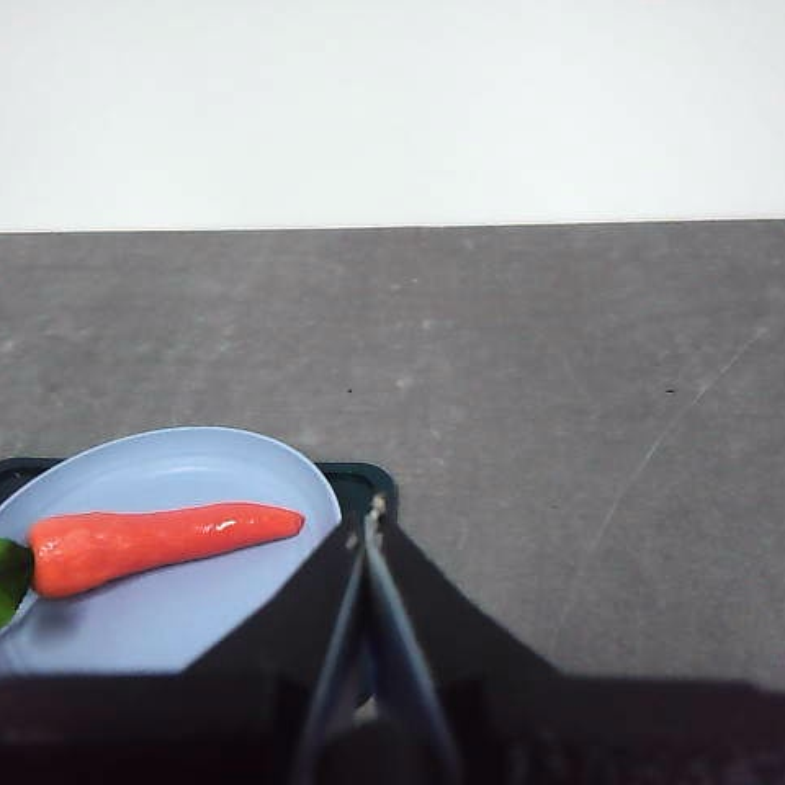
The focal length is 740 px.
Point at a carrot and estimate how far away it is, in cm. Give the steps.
Position in the image: (84, 548)
Endpoints: (35, 561), (290, 510)
Size in pixels = √((290 - 35)² + (561 - 510)²) = 260 px
Physical size ≈ 13.0 cm
Distance = focal length × physical size / size in pixels = 740 × 13.0 / 260 = 37.0 cm
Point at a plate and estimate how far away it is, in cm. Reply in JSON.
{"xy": [146, 622], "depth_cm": 36.9}
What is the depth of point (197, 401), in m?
0.535
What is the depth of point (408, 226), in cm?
76.9
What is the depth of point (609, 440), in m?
0.479
